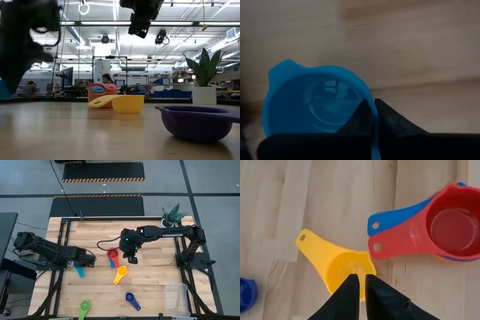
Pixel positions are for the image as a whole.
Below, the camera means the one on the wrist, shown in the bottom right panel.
### how far sideways is the red cup at 462,225 from the tool tip
right 13 centimetres

### How far in front of the end effector tip, along its axis, is the blue cup at 399,219?
14 centimetres

### In the left-right direction, how far is the blue cup at 399,219 from the fingers?
right 5 centimetres

### The red cup at 462,225 — how far ahead of the fingertips along the approach axis?
16 centimetres

### Compute the distance along the gripper's forward axis from the finger tips to the yellow cup at 346,268.
17 centimetres

